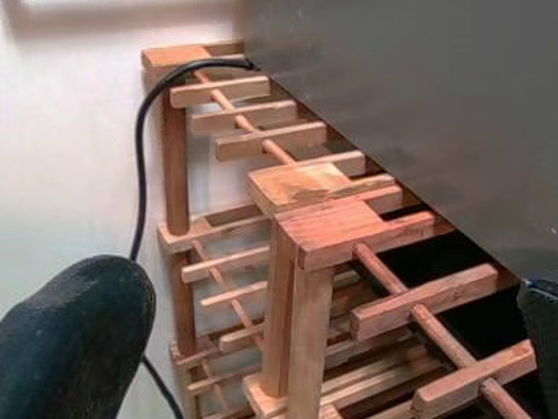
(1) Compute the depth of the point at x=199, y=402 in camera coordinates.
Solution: 0.693 meters
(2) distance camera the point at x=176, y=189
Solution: 0.523 meters
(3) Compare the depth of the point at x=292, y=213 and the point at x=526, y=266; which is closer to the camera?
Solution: The point at x=526, y=266
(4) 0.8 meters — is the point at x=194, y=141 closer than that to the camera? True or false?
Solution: True
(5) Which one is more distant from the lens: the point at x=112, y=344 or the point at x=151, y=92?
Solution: The point at x=151, y=92
